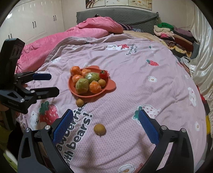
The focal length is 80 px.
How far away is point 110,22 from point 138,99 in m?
1.025

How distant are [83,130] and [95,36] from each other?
0.730m

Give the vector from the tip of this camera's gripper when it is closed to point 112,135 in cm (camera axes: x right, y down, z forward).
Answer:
(1.3, 6.7, 2.5)

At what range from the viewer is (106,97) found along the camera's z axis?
0.220 meters

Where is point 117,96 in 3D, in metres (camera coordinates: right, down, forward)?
(0.032, 0.024, 0.219)

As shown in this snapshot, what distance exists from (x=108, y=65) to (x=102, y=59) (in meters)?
0.058

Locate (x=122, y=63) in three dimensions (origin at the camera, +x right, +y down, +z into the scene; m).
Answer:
(0.075, -0.109, 0.342)

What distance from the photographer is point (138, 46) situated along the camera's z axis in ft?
1.703

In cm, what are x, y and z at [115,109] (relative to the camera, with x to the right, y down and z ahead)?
(2.5, 5.3, 19.5)

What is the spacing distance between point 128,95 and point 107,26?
935 millimetres

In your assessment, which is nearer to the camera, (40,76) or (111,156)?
(111,156)

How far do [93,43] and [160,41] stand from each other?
1287mm

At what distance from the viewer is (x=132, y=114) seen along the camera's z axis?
181 millimetres

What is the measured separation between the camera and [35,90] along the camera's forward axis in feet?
0.296

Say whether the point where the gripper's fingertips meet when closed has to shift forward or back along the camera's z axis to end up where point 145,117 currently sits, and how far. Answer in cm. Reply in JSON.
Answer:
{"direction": "back", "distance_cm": 4.1}

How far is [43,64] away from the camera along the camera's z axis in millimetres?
385

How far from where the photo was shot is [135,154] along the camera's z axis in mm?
114

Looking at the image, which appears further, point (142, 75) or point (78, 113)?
point (142, 75)

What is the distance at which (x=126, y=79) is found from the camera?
0.876 feet

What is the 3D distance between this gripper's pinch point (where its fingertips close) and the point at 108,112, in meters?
0.068

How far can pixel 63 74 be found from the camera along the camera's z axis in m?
0.310

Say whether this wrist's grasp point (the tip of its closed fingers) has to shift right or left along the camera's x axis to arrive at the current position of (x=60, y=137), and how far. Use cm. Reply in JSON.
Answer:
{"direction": "left", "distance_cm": 4.9}

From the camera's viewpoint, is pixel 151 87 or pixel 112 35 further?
pixel 112 35

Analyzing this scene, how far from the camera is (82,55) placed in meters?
0.396

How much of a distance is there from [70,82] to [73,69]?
0.147ft

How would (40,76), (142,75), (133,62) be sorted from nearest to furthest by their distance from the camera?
(40,76) → (142,75) → (133,62)

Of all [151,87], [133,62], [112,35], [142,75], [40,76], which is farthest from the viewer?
[112,35]
